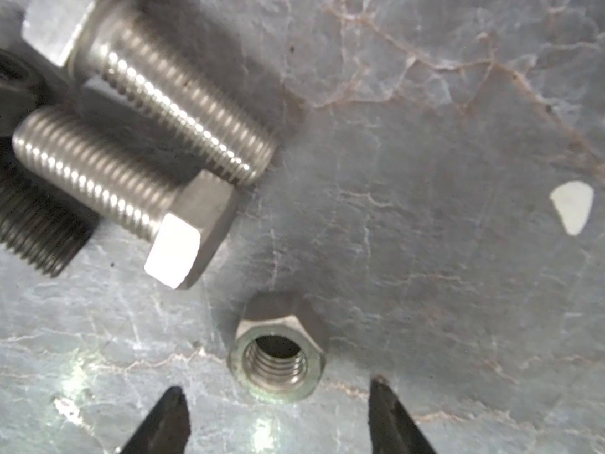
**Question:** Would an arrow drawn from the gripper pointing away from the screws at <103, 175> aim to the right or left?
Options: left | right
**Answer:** right

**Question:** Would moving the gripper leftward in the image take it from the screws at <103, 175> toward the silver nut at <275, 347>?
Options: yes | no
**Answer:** no

